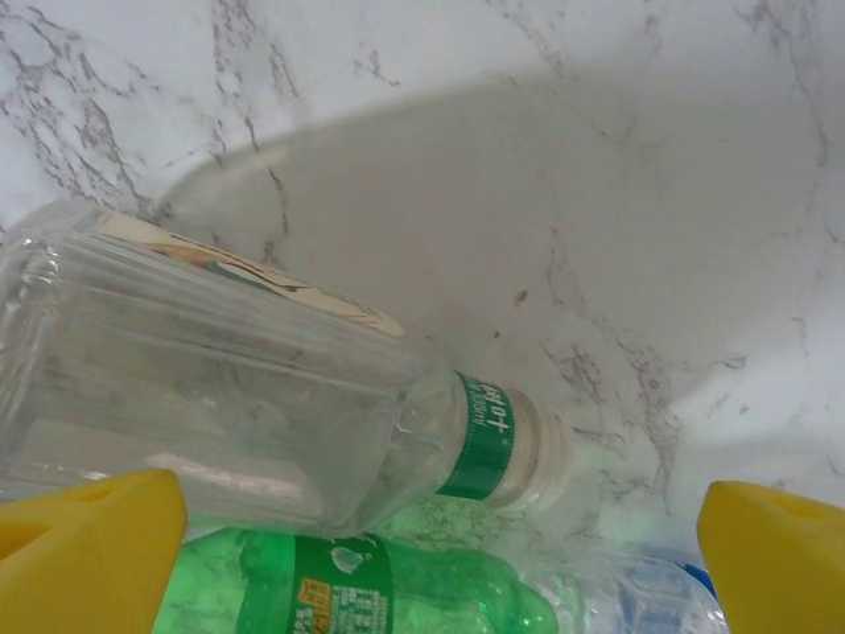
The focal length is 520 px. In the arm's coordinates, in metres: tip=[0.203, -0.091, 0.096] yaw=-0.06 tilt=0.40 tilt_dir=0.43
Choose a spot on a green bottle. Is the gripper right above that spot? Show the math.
Green bottle: at (239, 581)
Going straight down, the gripper lands at: (359, 363)
Gap right in the picture ~ -0.038 m
Gap up in the picture ~ -0.056 m
Picture right, in the arm's axes = (cos(yaw), sin(yaw)) = (cos(-0.06), sin(-0.06)) = (0.998, -0.060)
Picture up, in the arm's axes = (-sin(yaw), cos(yaw)) = (0.060, 0.998)
Move = gap right * picture right + gap up * picture up = -0.038 * (0.998, -0.060) + (-0.056) * (0.060, 0.998) = (-0.041, -0.054) m
New position = tip + move = (0.203, -0.091) + (-0.041, -0.054) = (0.162, -0.145) m
Distance to move = sqrt((-0.041)**2 + (-0.054)**2) = 0.068 m
Lined up (within 0.02 m)? 0.068 >= 0.02, so no
